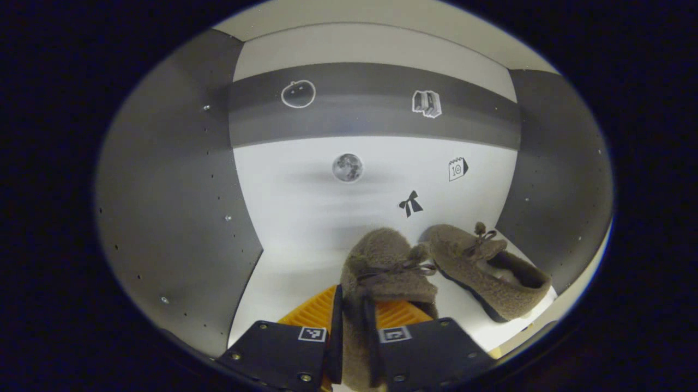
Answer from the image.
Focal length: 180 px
What margin of depth does the surface at [318, 248] have over the surface at [416, 87]? I need it in inches.
3.8
What margin of depth does the surface at [476, 164] have over the surface at [374, 108]? I need it in inches.
1.9
If you measured straight from the surface at [361, 160] to the surface at [293, 153] with a ruler, what would you get? I need it in inches.
3.1
If you stretched a string from the surface at [416, 87] straight to the surface at [374, 108], how long would it be? I need it in inches.
2.4
